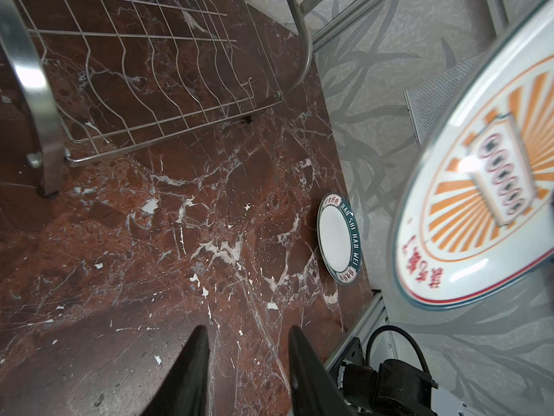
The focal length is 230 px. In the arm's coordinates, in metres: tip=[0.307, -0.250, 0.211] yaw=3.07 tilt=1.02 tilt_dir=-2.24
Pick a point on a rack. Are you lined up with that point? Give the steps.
Rack: pixel (127, 114)
Going straight down, the gripper lands at: (111, 311)
Error right in the image ≈ -0.019 m (measured parallel to the ground, though from here the point appears right of the landing spot)
Error up in the image ≈ 0.205 m
Image right, in the arm's axes = (cos(yaw), sin(yaw)) = (cos(3.07), sin(3.07)) = (-0.997, 0.072)
Image up, in the arm's axes = (-sin(yaw), cos(yaw)) = (-0.072, -0.997)
Move = error right × image right + error up × image up = -0.019 × (-0.997, 0.072) + 0.205 × (-0.072, -0.997) = (0.004, -0.206) m
Goal = tip + move = (0.307, -0.250) + (0.004, -0.206) = (0.311, -0.456) m
Length of the move = √(0.004² + (-0.206)²) = 0.206 m
Lined up (within 0.02 m)? 0.206 ≥ 0.02, so no
